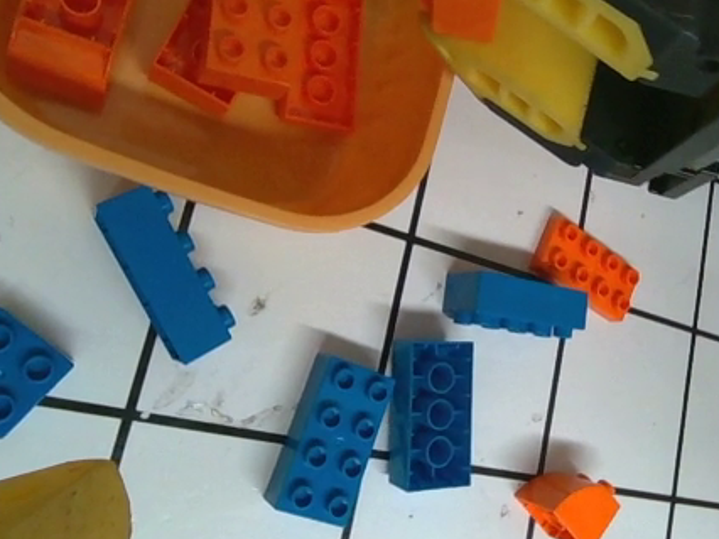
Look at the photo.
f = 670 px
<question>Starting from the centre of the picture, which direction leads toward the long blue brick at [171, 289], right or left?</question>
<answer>left</answer>
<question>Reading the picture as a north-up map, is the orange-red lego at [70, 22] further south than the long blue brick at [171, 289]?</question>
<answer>no</answer>
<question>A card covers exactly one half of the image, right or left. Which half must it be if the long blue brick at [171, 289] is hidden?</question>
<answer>left</answer>
